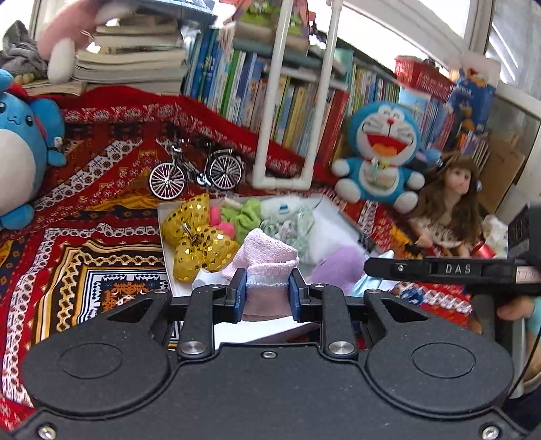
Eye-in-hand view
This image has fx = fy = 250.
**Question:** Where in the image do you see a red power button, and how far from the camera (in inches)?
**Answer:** Not in view.

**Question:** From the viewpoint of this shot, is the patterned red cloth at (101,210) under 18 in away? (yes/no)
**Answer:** Yes.

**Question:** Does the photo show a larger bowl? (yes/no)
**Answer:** No.

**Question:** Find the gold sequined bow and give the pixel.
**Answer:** (196,237)

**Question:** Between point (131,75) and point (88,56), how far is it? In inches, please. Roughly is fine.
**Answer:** Around 3 in.

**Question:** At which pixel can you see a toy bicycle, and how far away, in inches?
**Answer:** (196,173), 18 in

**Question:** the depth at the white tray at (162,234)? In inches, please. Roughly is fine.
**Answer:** Around 12 in.

